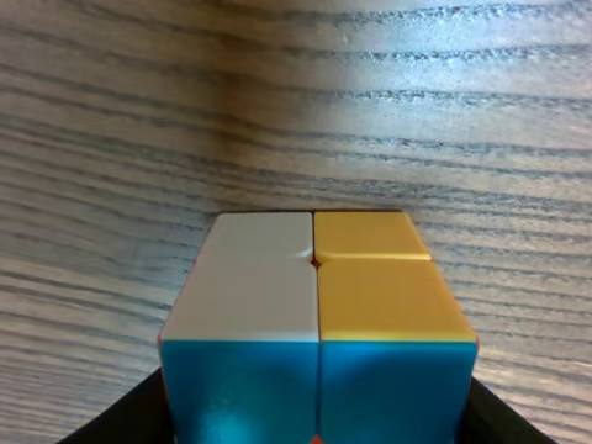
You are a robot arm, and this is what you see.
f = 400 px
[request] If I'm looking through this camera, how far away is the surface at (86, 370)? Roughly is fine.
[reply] It's roughly 129 mm from the lens.
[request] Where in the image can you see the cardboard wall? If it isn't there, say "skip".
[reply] skip
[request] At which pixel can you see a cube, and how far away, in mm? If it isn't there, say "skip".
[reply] (311, 307), 66 mm
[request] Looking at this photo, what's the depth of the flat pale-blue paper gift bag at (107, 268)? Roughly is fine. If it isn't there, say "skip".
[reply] skip
